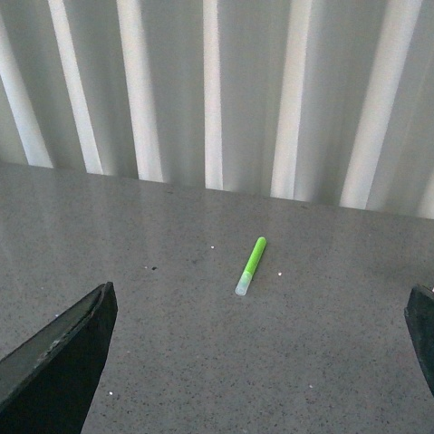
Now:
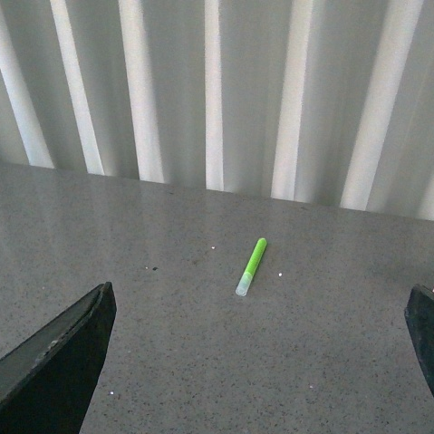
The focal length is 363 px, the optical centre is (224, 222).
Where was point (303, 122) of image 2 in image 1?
[302, 121]
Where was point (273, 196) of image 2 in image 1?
[272, 195]
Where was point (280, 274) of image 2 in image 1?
[279, 274]
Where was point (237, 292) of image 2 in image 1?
[237, 291]
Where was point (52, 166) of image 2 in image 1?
[50, 165]
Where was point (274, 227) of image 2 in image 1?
[273, 226]
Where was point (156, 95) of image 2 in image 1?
[155, 94]
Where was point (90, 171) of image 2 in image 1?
[89, 171]
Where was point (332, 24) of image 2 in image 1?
[331, 22]
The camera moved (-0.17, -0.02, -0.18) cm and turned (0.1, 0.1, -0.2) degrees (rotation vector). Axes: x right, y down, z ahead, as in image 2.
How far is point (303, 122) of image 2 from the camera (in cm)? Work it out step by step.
Same point in image 1: (302, 121)
Lens distortion: small
Without the rotation = (302, 121) rotated by (-0.1, -0.1, 0.2) degrees = (302, 122)
Shift in x = 302 - 303 = -1 px, too small to triangulate
Estimated depth: about 64.5 cm
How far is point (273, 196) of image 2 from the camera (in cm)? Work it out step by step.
Same point in image 1: (272, 195)
Lens distortion: small
Without the rotation = (272, 195) rotated by (-0.1, -0.1, 0.2) degrees = (271, 196)
Shift in x = 271 - 273 = -2 px, too small to triangulate
Estimated depth: about 76.8 cm
